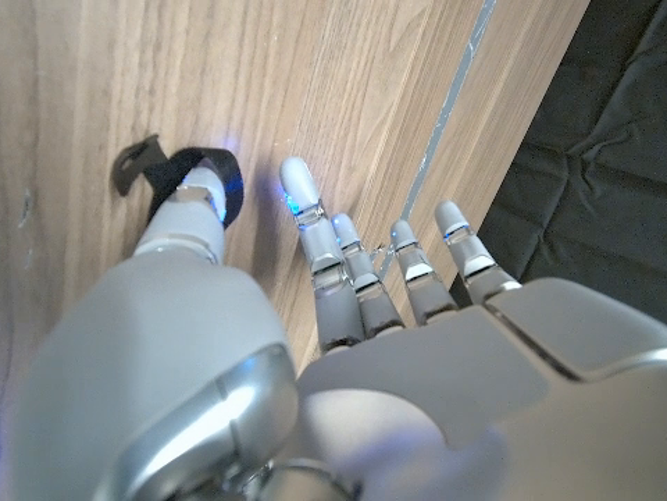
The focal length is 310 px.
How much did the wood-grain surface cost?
Can't tell from the photo
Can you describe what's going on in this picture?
A grey robotic hand with jointed fingers reaches over a wood-grain surface, its thumb at a small black object, with dark fabric off to the right.
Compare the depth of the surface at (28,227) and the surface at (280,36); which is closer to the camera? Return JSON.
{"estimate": "surface at (28,227)"}
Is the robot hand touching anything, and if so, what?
A small black object, at its thumb
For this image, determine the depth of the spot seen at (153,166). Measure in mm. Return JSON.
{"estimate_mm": 133}
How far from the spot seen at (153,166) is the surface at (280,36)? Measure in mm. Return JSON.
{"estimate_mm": 79}
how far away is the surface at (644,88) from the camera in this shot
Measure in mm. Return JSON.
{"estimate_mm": 396}
